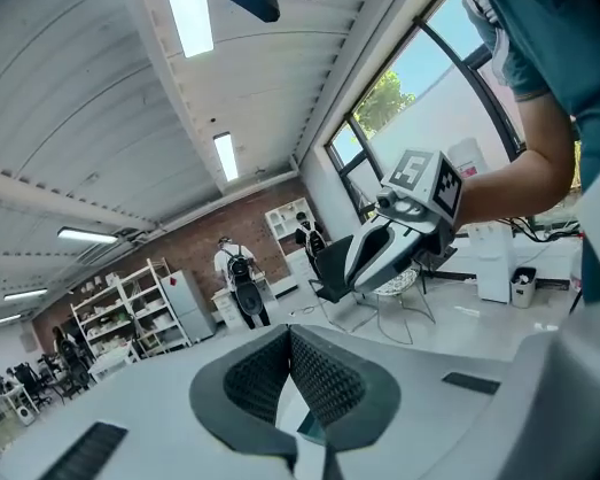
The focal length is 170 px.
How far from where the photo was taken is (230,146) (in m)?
2.249

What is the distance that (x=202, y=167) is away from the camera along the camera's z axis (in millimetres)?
2986

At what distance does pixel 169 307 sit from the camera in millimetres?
3246

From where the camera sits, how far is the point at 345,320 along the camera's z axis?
2.385m

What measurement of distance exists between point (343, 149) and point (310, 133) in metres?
0.829

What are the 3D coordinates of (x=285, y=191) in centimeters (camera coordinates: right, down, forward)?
(-42.3, -141.6, 489.9)

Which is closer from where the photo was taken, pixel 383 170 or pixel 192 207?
pixel 383 170

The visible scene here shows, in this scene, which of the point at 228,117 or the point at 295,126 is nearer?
the point at 228,117

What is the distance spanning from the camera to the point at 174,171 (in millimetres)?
2615

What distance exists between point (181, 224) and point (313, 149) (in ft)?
12.621

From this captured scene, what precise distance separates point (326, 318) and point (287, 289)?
2.239m

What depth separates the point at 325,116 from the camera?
2.903 metres

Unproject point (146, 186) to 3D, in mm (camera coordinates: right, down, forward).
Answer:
(-2836, -1012, 2466)

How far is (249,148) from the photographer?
3.254 metres

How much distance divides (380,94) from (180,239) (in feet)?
17.652

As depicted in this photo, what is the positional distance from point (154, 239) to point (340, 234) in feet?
16.919

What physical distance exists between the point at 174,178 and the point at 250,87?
2.209 meters

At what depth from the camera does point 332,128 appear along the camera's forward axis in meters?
3.243

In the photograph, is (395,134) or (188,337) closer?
(395,134)

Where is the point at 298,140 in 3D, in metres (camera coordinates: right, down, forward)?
(-0.004, -2.409, 3.880)

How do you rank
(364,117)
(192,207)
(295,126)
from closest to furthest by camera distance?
(364,117) < (295,126) < (192,207)

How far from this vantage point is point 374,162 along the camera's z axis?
296.0cm

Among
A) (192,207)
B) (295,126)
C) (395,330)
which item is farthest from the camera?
(192,207)
